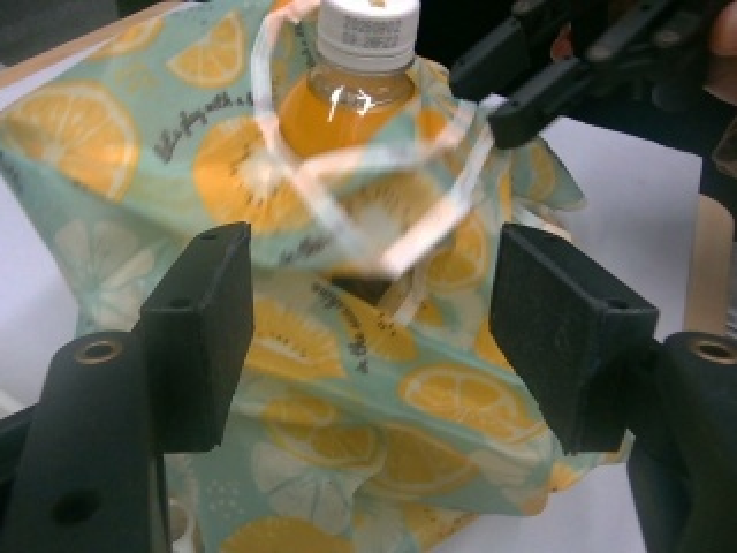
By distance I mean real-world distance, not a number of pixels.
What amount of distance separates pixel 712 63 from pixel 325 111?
6.83 inches

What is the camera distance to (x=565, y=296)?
0.281 feet

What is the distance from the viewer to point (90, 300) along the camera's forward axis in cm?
16.1

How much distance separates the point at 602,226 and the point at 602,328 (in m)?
0.307

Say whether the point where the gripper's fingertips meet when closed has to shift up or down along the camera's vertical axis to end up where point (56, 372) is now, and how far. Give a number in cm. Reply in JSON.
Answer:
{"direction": "down", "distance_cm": 1.8}

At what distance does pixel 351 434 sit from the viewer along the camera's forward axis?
16.6 centimetres

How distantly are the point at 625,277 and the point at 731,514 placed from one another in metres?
0.298

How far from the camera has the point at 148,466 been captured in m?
0.053

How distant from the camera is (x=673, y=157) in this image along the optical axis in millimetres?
423

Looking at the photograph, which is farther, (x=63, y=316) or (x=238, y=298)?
(x=63, y=316)

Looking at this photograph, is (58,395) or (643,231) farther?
(643,231)

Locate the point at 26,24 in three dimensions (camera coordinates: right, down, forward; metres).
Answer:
(-1.241, -0.916, 1.731)

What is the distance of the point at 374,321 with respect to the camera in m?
0.166

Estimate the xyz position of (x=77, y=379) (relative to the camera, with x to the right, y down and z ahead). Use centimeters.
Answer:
(-3.9, 1.4, 6.5)

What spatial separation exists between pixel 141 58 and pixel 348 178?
0.285 feet

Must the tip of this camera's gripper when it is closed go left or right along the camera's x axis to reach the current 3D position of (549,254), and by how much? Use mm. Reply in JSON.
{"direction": "right", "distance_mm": 34}

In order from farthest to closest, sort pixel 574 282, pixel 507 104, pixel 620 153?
pixel 620 153
pixel 507 104
pixel 574 282

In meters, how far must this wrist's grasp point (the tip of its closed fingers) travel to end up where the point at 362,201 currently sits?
0.063

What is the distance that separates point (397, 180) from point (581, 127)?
13.20 inches

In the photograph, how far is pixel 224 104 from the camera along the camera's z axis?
0.560ft

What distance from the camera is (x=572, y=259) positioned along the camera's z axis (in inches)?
3.68

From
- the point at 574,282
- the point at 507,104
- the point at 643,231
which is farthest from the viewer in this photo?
the point at 643,231

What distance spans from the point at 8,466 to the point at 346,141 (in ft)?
0.425

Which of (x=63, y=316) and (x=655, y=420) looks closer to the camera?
(x=655, y=420)

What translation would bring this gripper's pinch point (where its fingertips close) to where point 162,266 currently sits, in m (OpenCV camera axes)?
(-0.067, 0.001, 0.053)

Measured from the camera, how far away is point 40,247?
28.1cm

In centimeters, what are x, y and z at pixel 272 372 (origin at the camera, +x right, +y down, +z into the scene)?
(-3.0, 3.0, 15.7)
